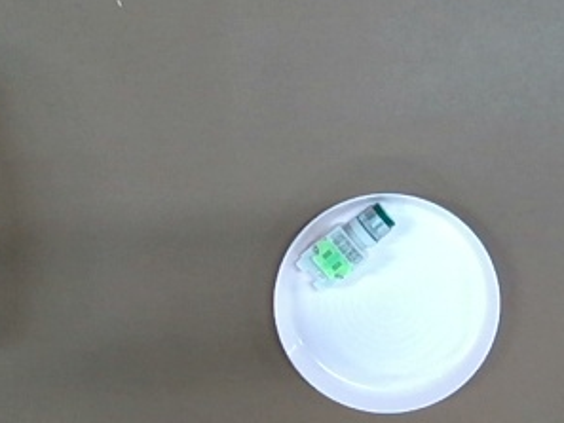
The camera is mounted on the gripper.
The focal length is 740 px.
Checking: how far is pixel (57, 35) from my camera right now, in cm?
That's 62.3cm.

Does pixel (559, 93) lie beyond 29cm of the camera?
yes

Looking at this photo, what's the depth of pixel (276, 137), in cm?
60.7cm from the camera.

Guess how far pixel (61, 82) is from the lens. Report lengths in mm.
Depth: 628mm.

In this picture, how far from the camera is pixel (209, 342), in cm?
Around 63.6cm.

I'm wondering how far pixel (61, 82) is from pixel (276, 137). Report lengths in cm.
My estimate is 17.9cm.

